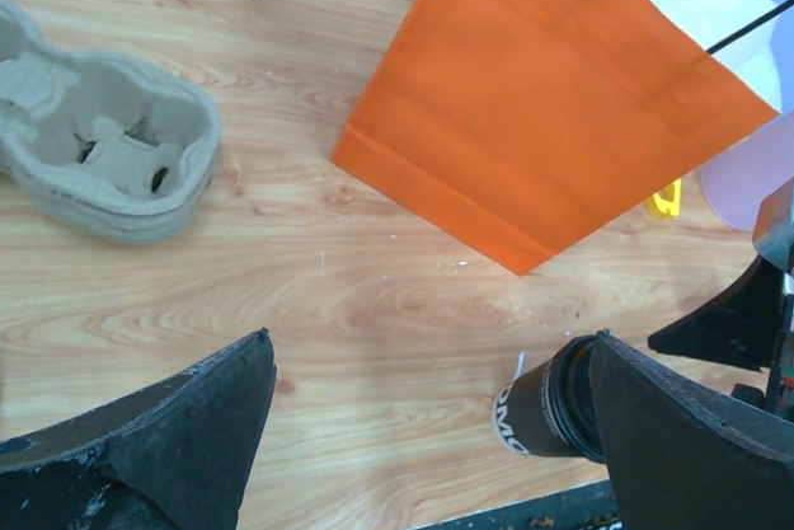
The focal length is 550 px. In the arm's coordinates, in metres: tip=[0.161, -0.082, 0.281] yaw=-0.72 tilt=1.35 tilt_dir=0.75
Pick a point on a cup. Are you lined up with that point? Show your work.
Cup: pixel (540, 409)
Going straight down, the gripper lands at: (262, 457)
Error right in the picture ≈ 0.164 m
Error up in the picture ≈ 0.031 m
Picture right, in the arm's axes = (cos(yaw), sin(yaw)) = (cos(-0.72), sin(-0.72)) = (0.752, -0.659)
Picture up, in the arm's axes = (-sin(yaw), cos(yaw)) = (0.659, 0.752)
Move = error right × picture right + error up × picture up = 0.164 × (0.752, -0.659) + 0.031 × (0.659, 0.752) = (0.144, -0.085) m
New position = tip + move = (0.161, -0.082) + (0.144, -0.085) = (0.305, -0.167) m
Distance to move = √(0.144² + (-0.085)²) = 0.167 m
Lined up (within 0.02 m)? 0.167 ≥ 0.02, so no
